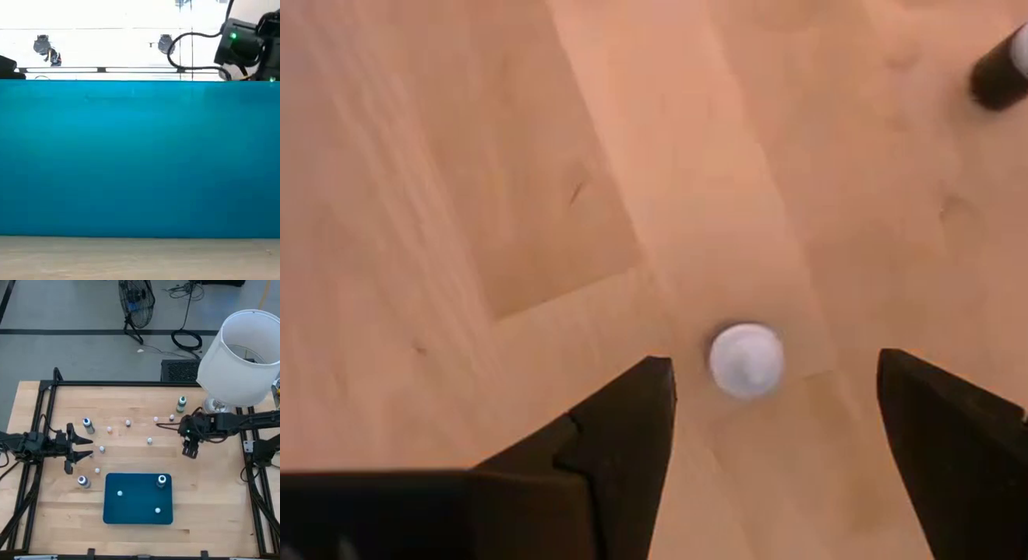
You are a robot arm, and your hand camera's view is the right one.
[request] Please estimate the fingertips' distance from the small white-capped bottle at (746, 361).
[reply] 0.8 centimetres.
